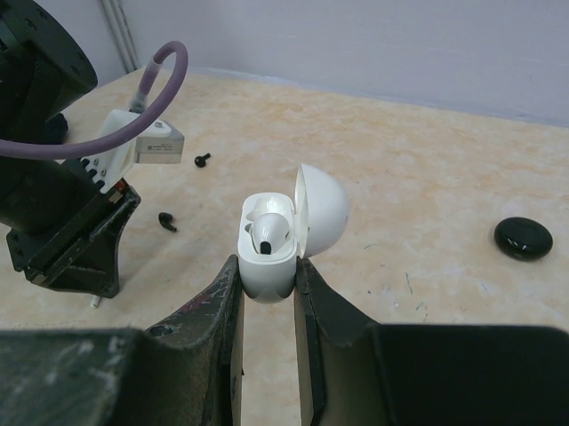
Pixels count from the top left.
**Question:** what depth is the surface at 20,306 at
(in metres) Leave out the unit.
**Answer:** 0.336

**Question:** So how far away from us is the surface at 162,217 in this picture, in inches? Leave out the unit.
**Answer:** 15.9

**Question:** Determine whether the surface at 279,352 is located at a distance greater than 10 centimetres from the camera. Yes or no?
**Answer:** Yes

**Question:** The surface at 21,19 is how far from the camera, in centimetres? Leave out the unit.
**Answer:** 17.6

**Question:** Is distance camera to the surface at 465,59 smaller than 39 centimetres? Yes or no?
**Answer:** No

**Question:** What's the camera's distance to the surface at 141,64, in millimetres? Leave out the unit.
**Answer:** 876

